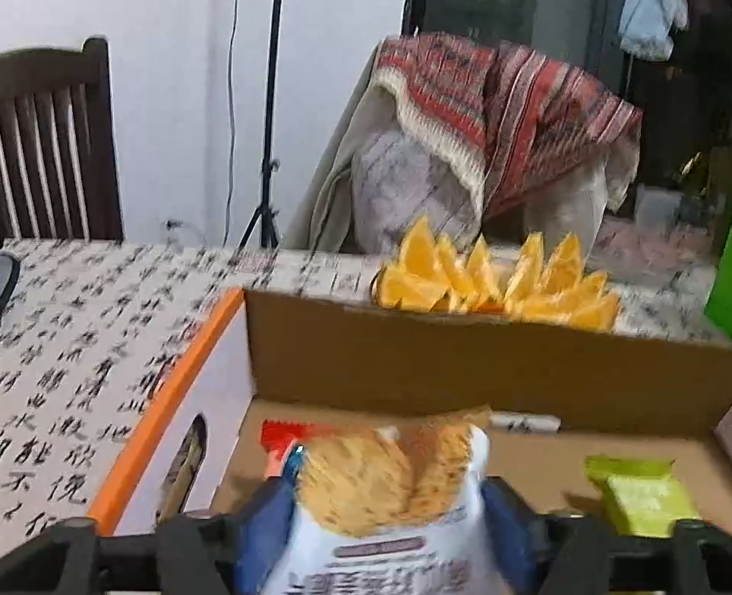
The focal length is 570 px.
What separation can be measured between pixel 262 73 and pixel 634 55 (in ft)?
5.827

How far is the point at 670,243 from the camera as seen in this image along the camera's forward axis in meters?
3.121

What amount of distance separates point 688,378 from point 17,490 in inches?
14.97

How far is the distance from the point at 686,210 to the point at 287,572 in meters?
3.715

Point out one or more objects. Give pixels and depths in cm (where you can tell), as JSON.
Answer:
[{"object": "cracker packet", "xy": [384, 549], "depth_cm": 12.4}, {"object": "cardboard box", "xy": [490, 366], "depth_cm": 30.7}, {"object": "red wrapper", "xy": [283, 437]}, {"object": "green packet", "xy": [642, 498], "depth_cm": 23.4}]

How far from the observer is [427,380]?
1.024ft

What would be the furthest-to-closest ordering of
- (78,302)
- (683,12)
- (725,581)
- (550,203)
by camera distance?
(683,12) > (550,203) > (78,302) > (725,581)

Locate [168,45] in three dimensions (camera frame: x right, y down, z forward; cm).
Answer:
(-51.3, -66.2, 131.8)

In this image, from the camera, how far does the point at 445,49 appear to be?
1044 mm

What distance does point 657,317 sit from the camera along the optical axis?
497mm

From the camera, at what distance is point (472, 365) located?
307 mm

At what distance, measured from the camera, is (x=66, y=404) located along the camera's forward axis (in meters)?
0.300

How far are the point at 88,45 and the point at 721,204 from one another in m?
3.616

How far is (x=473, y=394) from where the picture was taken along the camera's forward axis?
0.315 metres

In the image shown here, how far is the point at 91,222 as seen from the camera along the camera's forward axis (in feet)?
3.099

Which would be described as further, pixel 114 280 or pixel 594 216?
pixel 594 216

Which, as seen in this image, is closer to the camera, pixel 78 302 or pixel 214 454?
pixel 214 454

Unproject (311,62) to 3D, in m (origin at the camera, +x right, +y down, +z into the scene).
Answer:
(-0.160, -0.682, 1.546)
